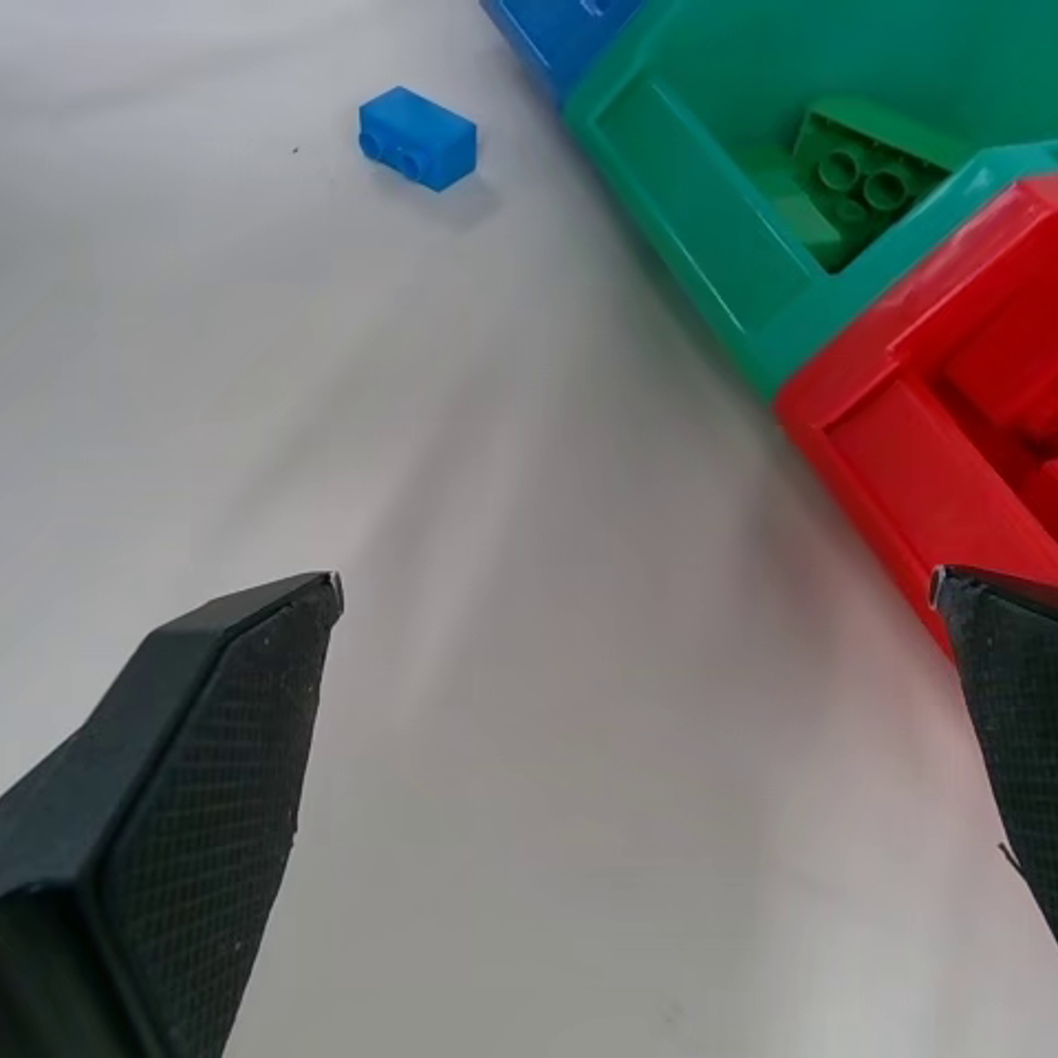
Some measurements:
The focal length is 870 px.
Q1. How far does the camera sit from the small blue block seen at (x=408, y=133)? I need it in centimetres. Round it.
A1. About 24 centimetres

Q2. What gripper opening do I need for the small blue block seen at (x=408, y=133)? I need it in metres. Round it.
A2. About 0.02 metres

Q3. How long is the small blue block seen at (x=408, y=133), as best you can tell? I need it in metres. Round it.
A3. About 0.04 metres

